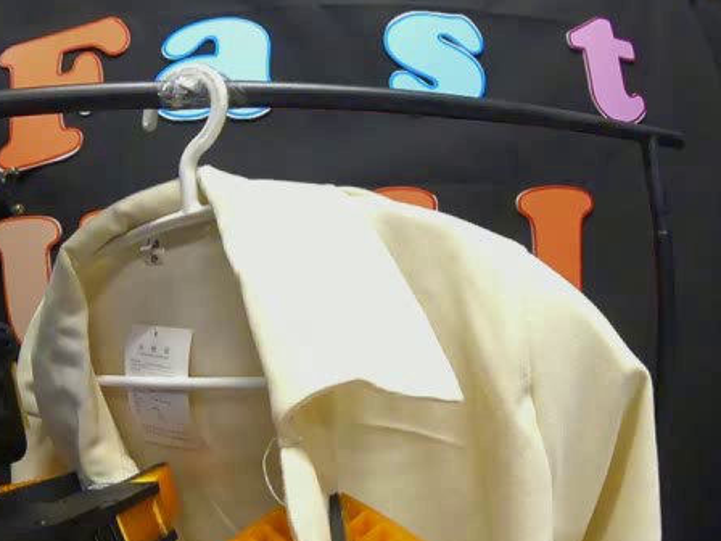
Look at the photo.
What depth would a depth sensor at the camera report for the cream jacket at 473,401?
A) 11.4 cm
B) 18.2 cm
B)
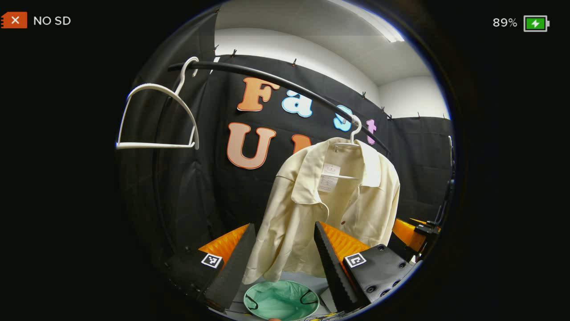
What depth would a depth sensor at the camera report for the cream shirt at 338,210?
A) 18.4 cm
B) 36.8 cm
B)
